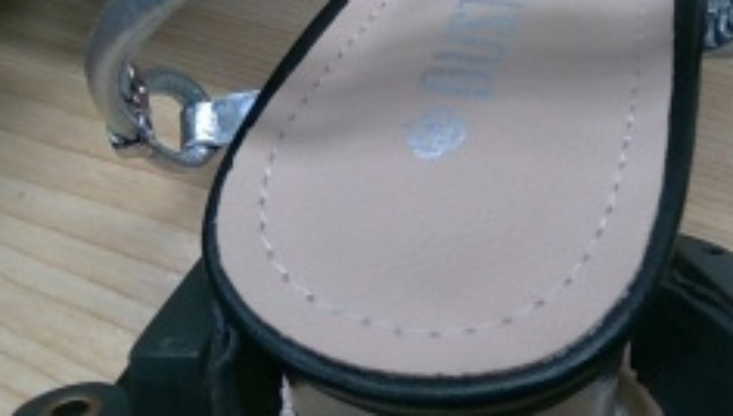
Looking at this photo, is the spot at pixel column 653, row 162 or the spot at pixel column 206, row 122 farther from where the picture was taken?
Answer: The spot at pixel column 206, row 122
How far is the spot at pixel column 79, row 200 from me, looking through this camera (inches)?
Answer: 6.1 inches
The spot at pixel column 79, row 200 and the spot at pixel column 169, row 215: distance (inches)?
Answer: 0.9 inches
